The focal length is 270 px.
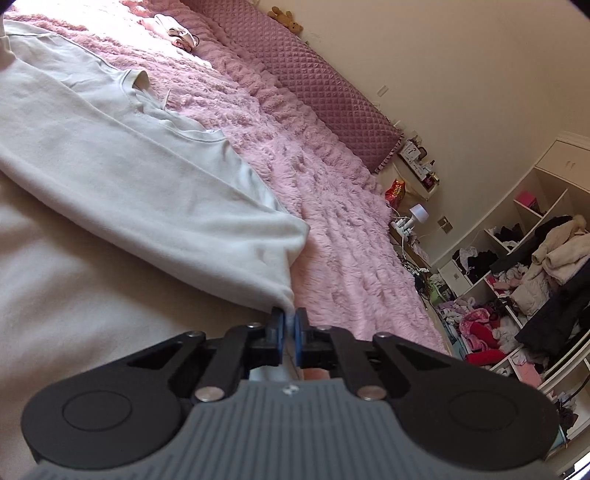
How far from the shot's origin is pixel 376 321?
0.332m

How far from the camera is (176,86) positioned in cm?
43.3

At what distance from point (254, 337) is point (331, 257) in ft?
0.920

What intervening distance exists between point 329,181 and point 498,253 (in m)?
2.183

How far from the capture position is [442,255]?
244.3cm

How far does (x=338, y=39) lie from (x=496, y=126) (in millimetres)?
1588

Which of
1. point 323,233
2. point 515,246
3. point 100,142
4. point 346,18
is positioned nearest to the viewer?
point 100,142

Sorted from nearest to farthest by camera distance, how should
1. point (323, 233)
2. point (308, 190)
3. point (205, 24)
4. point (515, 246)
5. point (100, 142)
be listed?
point (100, 142), point (323, 233), point (308, 190), point (205, 24), point (515, 246)

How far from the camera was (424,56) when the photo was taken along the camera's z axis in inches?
64.45

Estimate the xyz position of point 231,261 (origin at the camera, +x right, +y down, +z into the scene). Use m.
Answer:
(-0.033, 0.008, 0.153)

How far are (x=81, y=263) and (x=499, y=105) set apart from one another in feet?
9.389

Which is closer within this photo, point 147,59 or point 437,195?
point 147,59

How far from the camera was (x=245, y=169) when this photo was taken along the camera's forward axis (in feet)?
1.151

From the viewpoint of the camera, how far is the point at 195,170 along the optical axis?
0.247 meters

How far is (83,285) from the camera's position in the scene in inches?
3.97

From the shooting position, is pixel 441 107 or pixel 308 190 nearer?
pixel 308 190

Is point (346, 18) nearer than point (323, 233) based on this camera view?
No

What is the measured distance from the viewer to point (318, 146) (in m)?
1.392

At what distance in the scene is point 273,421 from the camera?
1.89 inches

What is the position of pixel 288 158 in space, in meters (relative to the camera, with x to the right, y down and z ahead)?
(-0.005, -0.229, 0.680)

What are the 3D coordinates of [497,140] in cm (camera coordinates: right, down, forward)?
(189.9, -99.1, 185.8)

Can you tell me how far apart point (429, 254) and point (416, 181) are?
2.865 feet

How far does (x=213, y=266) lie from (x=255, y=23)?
2.084m
